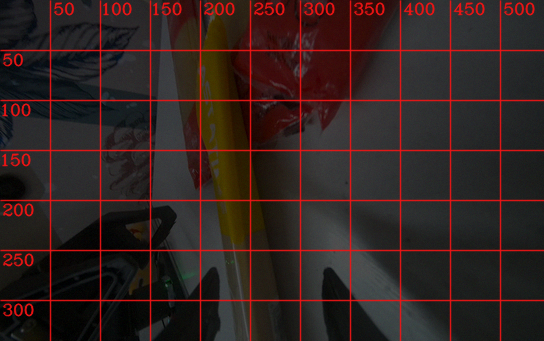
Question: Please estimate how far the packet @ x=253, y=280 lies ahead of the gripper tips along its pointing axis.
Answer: 2.3 centimeters

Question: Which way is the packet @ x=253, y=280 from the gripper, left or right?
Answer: Left

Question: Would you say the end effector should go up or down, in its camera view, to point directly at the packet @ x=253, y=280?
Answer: Down

